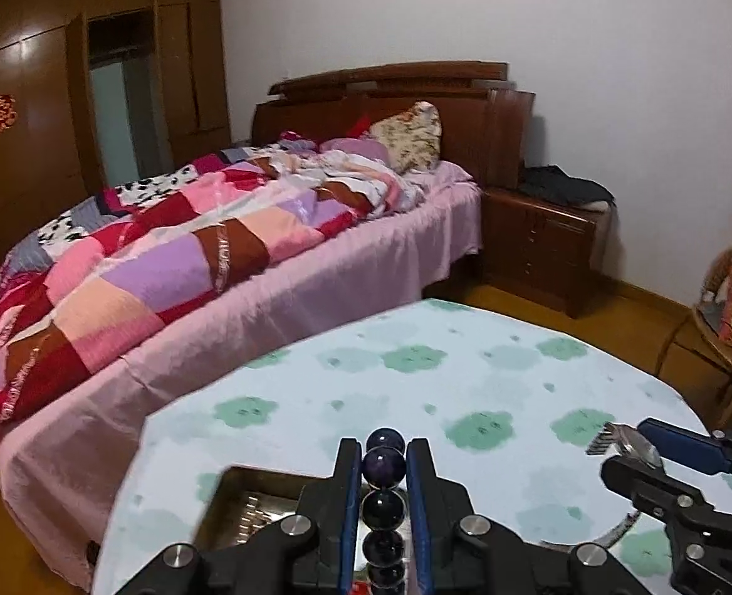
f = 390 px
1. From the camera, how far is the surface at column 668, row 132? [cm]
119.0 cm.
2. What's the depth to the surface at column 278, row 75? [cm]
259.5 cm.
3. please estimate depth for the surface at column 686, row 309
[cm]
140.8 cm.
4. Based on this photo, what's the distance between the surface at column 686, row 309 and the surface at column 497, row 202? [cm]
109.2 cm.
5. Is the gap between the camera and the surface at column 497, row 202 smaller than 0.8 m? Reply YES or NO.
NO.
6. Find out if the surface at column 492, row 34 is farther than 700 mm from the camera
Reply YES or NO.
YES.
